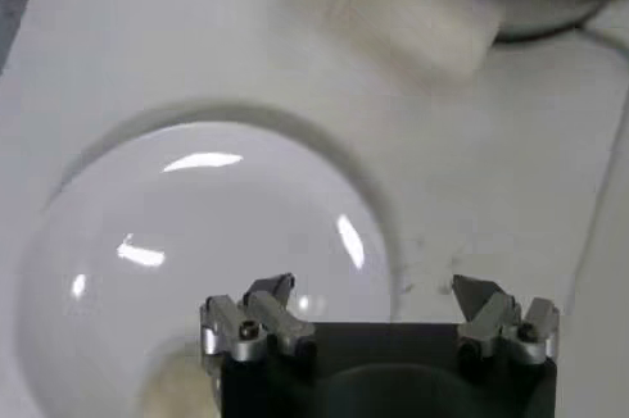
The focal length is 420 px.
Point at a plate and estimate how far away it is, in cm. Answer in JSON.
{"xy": [211, 207], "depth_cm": 38.7}
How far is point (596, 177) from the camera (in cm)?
48.0
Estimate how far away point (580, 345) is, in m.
0.45
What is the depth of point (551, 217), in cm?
46.8
